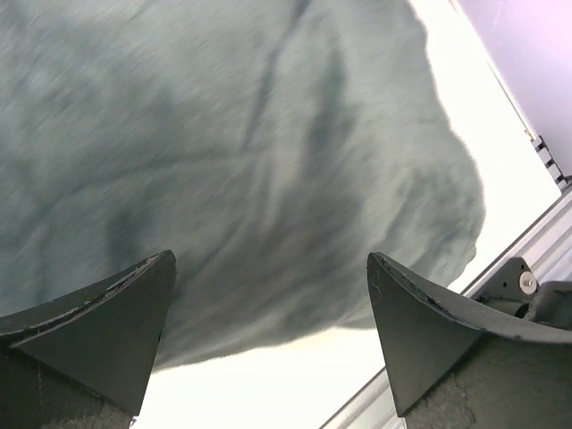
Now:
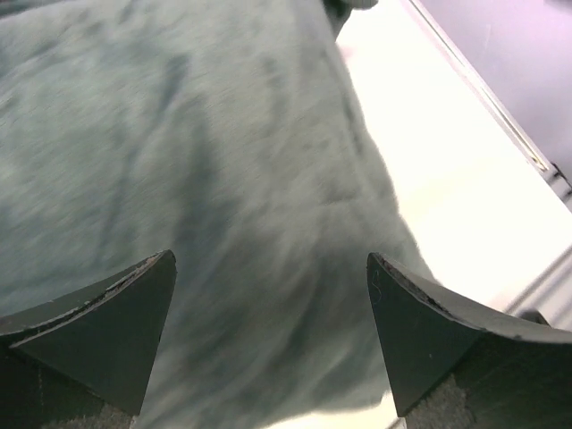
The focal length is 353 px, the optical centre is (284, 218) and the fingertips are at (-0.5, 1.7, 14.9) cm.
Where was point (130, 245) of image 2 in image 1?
[272, 134]
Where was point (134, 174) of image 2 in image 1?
[276, 73]
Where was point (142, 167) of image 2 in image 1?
[283, 67]
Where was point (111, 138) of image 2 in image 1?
[252, 37]
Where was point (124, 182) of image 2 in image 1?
[268, 79]
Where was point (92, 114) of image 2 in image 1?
[234, 14]
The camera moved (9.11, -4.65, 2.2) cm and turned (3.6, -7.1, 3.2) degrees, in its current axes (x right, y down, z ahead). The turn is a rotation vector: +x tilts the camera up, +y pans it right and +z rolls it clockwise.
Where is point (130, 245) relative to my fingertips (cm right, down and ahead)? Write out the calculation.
Match in image 1: (272, 134)
Lens distortion: small
Corrected for the turn = (272, 134) rotated by (-3.6, 7.1, -3.2) degrees = (312, 157)
Shift in x = 312 - 130 = 182 px
Pixels from centre = 312 - 284 = 28 px
Depth = (focal length * move right - pixels from centre * move ahead) / shift = (353 * 9.11 - 28 * 2.2) / 182 = (3215.83 - 61.6) / 182 = 3154.23 / 182 = 17.3 cm
Right of the camera = (x - centre x) * depth / focal length = (130 - 284) * 17.3 / 353 = -7.5 cm
Down from the camera = (y - centre y) * depth / focal length = (245 - 218) * 17.3 / 353 = 1.3 cm
From the fingertips = (right, down, depth) - fingertips = (-7.5, 1.3, 17.3) - (-0.5, 1.7, 14.9) = (-7.0, -0.4, 2.4) cm
Between the fingers? no
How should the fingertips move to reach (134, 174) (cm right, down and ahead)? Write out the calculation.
Match in image 1: (276, 73)
Lens distortion: small
Corrected for the turn = (276, 73) rotated by (-3.6, 7.1, -3.2) degrees = (312, 97)
Shift in x = 312 - 134 = 178 px
Pixels from centre = 312 - 284 = 28 px
Depth = (focal length * move right - pixels from centre * move ahead) / shift = (353 * 9.11 - 28 * 2.2) / 178 = (3215.83 - 61.6) / 178 = 3154.23 / 178 = 17.7 cm
Right of the camera = (x - centre x) * depth / focal length = (134 - 284) * 17.7 / 353 = -7.5 cm
Down from the camera = (y - centre y) * depth / focal length = (174 - 218) * 17.7 / 353 = -2.2 cm
From the fingertips = (right, down, depth) - fingertips = (-7.5, -2.2, 17.7) - (-0.5, 1.7, 14.9) = (-7.0, -3.9, 2.8) cm
Between the fingers? no
